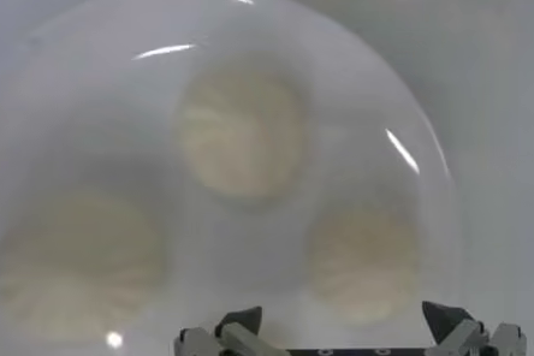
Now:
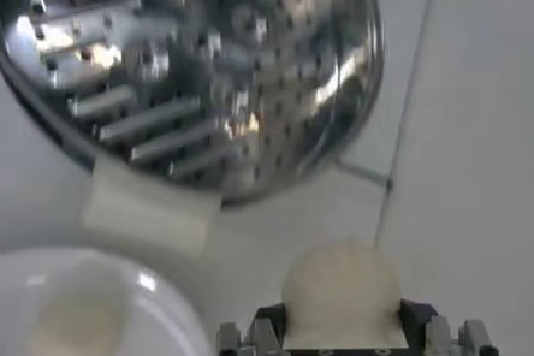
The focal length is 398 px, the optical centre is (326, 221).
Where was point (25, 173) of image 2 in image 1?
out of view
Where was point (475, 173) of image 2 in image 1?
out of view
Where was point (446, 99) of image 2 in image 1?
out of view
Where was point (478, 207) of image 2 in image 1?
out of view
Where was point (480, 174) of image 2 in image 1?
out of view
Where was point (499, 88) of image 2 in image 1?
out of view
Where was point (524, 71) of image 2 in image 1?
out of view
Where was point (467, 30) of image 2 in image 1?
out of view
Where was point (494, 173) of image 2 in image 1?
out of view
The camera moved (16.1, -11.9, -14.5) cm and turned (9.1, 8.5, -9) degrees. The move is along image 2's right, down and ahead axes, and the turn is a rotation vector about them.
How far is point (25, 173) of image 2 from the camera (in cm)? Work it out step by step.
Same point in image 1: out of view, so can't triangulate
Depth ≈ 38.8 cm
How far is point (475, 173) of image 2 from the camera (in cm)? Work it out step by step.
Same point in image 1: out of view, so can't triangulate
Depth ≈ 68.0 cm
